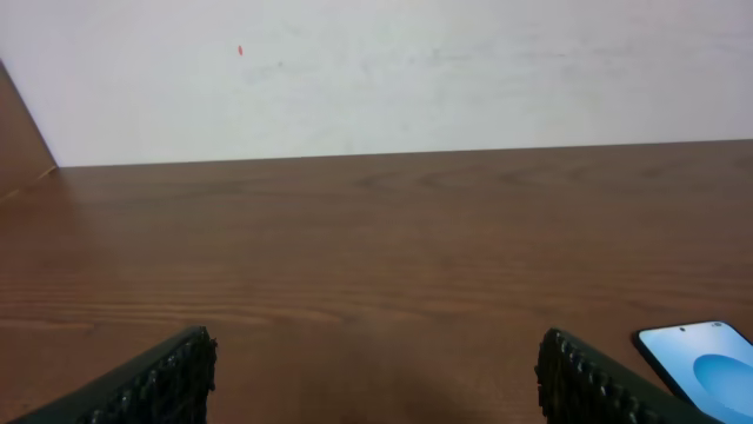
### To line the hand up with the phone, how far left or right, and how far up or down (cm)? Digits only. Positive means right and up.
[22.6, -13.6]

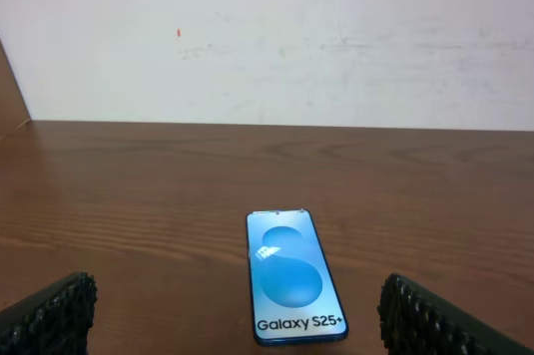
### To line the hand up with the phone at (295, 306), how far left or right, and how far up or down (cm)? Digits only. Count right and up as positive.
[4.7, -14.4]

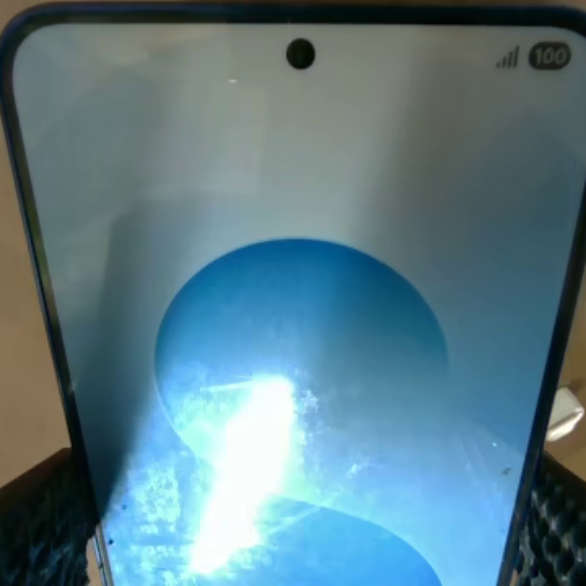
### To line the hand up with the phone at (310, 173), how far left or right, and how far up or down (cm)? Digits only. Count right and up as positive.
[0.1, 5.7]

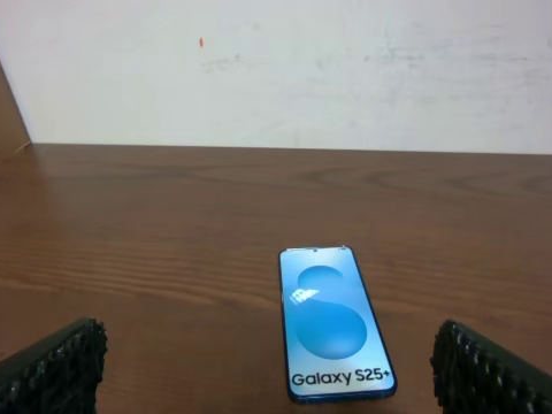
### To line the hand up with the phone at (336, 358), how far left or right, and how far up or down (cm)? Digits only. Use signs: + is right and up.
[4.7, -14.4]

